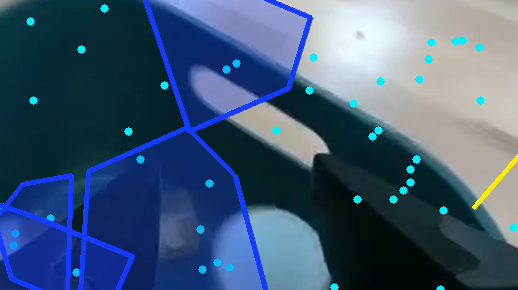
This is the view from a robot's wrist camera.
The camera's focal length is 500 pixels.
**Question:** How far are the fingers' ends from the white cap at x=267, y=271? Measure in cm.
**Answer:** 2.4 centimetres

